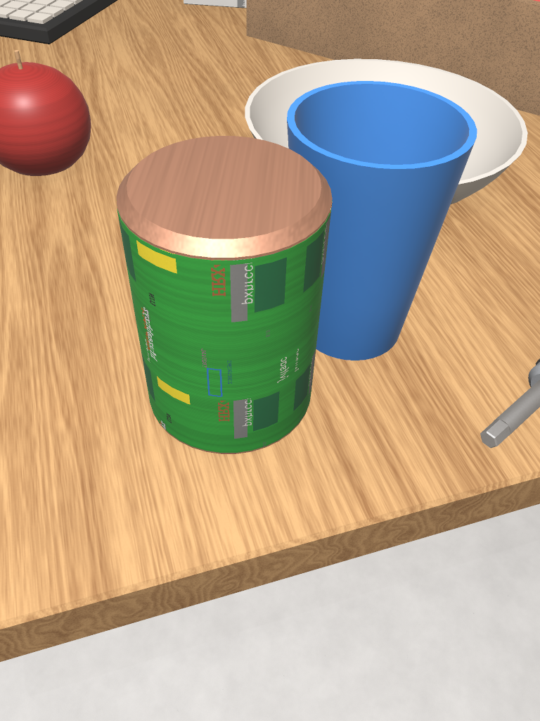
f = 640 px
Do you think the spot at (x=136, y=669) or the can located at (x=226, y=286) is closer to the camera? Reply in plain English.
=> Depth-wise, of the spot at (x=136, y=669) and the can located at (x=226, y=286), the nearer is the can located at (x=226, y=286).
Which one's nearer, the spot at (x=153, y=256) or the cup located at (x=378, y=200)? Reply in plain English.
=> Of the spot at (x=153, y=256) and the cup located at (x=378, y=200), the lower depth value goes to the spot at (x=153, y=256).
If you measured straight from the can located at (x=226, y=286) to the cup located at (x=378, y=200) with a ruler, what would you get? Roughly is fine. Reply in plain English.
=> The Euclidean distance from the can located at (x=226, y=286) to the cup located at (x=378, y=200) measures 7 cm.
Where along the depth axis is the spot at (x=496, y=161), counting from the camera? Roughly is fine. Reply in plain English.
=> The distance between the lens and the spot at (x=496, y=161) is 40 cm.
I wonder if the spot at (x=453, y=450) is further away from the camera than the spot at (x=389, y=171). (yes/no)
=> yes
Depth estimate for the spot at (x=349, y=230), please. Roughly is fine. Reply in plain English.
=> The spot at (x=349, y=230) lies at roughly 25 cm from the camera.
What's the camera depth reading for the spot at (x=450, y=92)? Roughly is fine. Reply in plain English.
=> The camera is separated from the spot at (x=450, y=92) by 45 cm.
